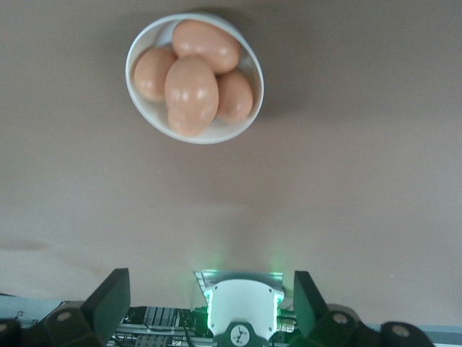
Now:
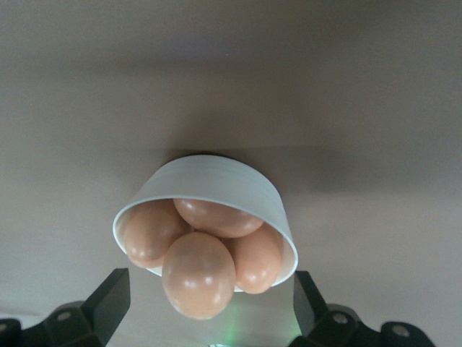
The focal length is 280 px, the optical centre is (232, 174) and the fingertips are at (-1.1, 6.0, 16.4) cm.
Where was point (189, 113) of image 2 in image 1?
out of view
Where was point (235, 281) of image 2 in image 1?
[218, 110]
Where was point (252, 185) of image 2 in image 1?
[231, 27]
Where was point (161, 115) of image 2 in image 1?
out of view
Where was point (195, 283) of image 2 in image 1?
[187, 95]
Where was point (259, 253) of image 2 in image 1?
[237, 89]
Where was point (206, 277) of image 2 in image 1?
[197, 91]
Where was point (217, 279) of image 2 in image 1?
[205, 97]
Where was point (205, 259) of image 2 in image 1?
[197, 75]
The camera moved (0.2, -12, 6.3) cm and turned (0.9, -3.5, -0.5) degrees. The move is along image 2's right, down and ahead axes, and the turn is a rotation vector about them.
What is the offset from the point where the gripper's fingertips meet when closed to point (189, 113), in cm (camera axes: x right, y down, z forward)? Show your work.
In image 1: out of view, so can't triangulate
Estimated depth ≈ 15.9 cm
Right of the camera = (x - centre x) · depth / focal length = (189 - 232) · 15.9 / 280 = -2.4 cm
Down from the camera = (y - centre y) · depth / focal length = (113 - 174) · 15.9 / 280 = -3.5 cm
Offset = (right, down, depth) - fingertips = (-2.4, -3.5, 15.9) - (-1.1, 6.0, 16.4) = (-1.3, -9.5, -0.5) cm
Between the fingers? no
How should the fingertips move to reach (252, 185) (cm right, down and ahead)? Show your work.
In image 1: (231, 27)
Lens distortion: small
Corrected for the turn = (231, 27) rotated by (-0.9, 3.5, 0.5) degrees = (249, 32)
Disparity in y = 32 - 185 = -153 px
Pixels from centre = 32 - 174 = -142 px
Depth = (focal length · move down - pixels from centre · move ahead) / disparity = (280 · (-12) - (-142) · 6.3) / (-153) = (-3360 - (-894.6)) / (-153) = -2465.4 / (-153) = 16.1 cm
Right of the camera = (x - centre x) · depth / focal length = (252 - 232) · 16.1 / 280 = 1.1 cm
Down from the camera = (y - centre y) · depth / focal length = (185 - 174) · 16.1 / 280 = 0.6 cm
Offset = (right, down, depth) - fingertips = (1.1, 0.6, 16.1) - (-1.1, 6.0, 16.4) = (2.2, -5.4, -0.3) cm
Between the fingers? no
